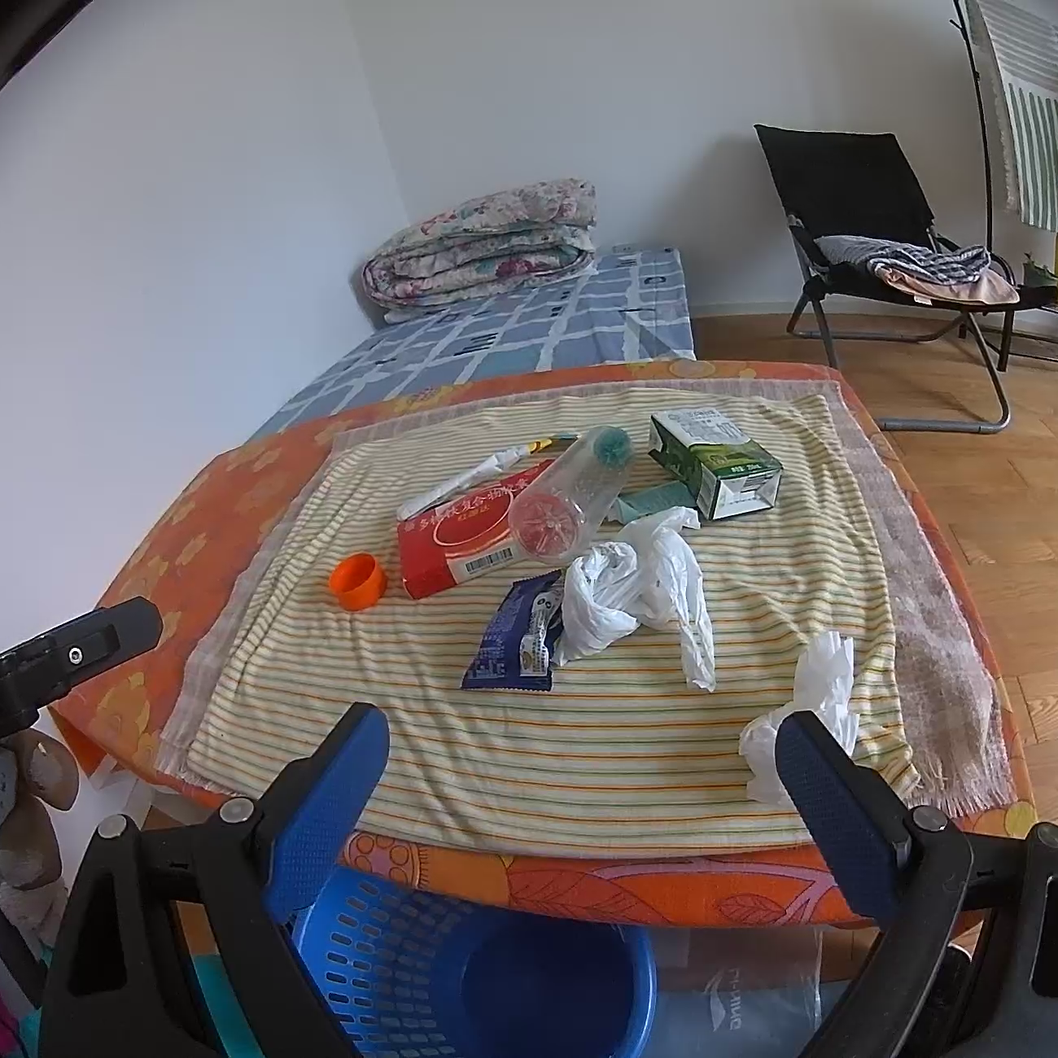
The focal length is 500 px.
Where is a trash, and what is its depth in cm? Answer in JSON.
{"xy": [638, 578], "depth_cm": 30.1}
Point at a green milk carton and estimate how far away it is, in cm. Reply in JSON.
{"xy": [728, 472], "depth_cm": 34.4}
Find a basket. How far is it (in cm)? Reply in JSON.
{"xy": [421, 975], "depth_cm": 34.9}
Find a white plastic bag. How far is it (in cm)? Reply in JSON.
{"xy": [824, 670], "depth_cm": 23.7}
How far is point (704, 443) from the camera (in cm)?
37.3
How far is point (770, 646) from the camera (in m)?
0.290
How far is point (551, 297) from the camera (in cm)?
117.1
